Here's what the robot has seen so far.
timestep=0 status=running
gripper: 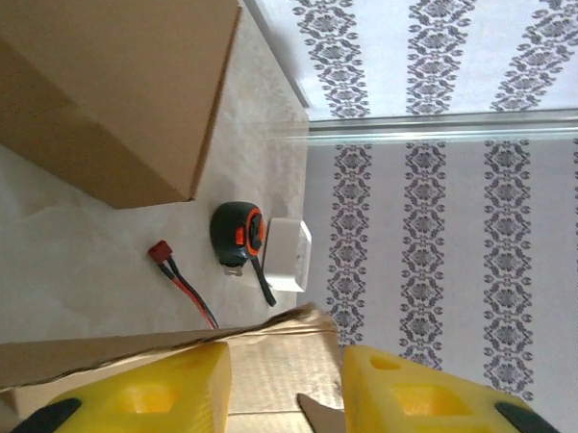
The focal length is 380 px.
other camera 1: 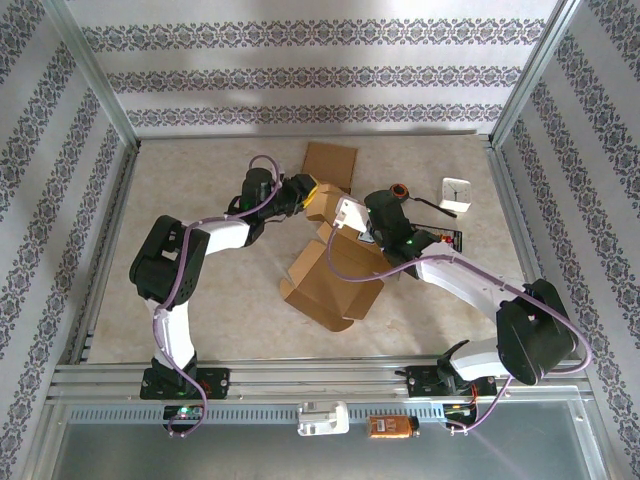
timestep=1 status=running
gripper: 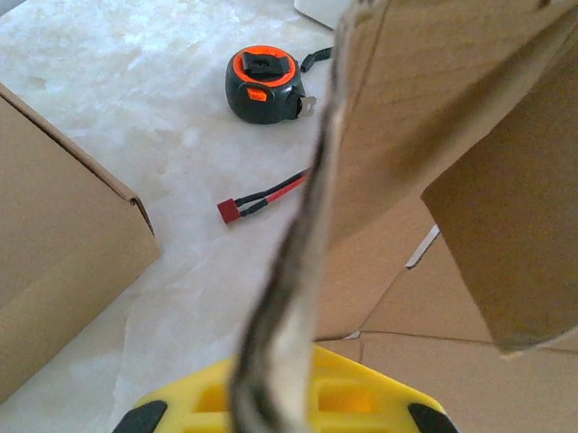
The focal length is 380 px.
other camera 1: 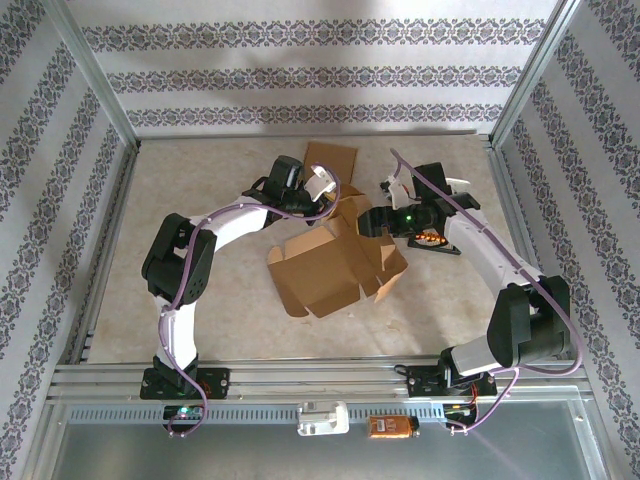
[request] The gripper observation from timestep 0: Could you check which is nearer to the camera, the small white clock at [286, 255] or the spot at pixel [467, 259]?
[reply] the small white clock at [286, 255]
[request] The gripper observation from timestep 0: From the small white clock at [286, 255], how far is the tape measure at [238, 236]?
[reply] 15.0 centimetres
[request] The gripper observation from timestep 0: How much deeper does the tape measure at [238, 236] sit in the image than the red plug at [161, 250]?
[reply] 7.2 centimetres
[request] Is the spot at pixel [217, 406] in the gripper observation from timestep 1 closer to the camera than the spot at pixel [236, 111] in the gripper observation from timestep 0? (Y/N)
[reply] Y
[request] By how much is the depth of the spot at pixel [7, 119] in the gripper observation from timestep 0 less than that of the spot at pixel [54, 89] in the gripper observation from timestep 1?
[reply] 14.0 centimetres
